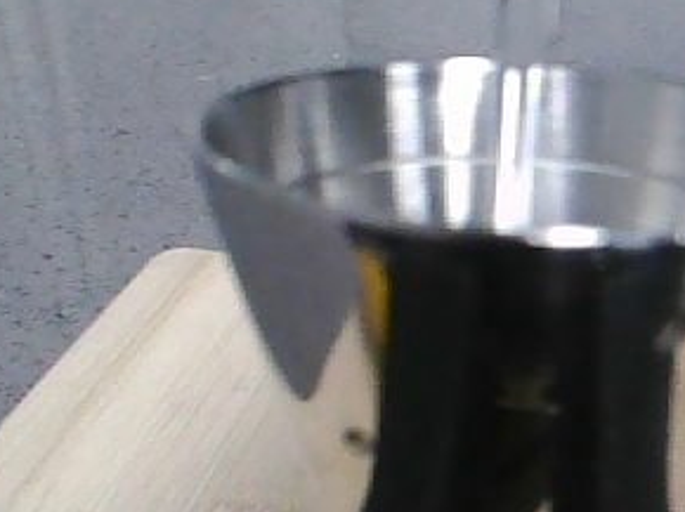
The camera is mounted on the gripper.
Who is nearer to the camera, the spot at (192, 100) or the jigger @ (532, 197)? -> jigger @ (532, 197)
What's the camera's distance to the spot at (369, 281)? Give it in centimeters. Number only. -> 6.5
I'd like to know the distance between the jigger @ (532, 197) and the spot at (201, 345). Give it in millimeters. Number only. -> 207
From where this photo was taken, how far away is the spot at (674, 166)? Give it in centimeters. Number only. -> 9.5
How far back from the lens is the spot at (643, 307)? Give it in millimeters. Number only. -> 64
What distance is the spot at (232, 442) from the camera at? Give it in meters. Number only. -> 0.267
